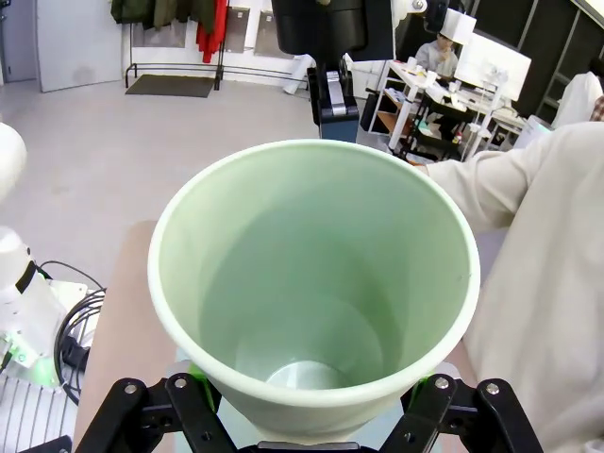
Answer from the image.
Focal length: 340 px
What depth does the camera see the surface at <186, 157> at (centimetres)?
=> 228.8 centimetres
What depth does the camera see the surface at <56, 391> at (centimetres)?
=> 44.5 centimetres
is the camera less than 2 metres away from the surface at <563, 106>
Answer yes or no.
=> No
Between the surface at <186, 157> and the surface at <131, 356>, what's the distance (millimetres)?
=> 2105 millimetres
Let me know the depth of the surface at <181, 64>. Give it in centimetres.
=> 326.1 centimetres
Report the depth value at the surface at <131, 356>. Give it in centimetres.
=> 40.8 centimetres
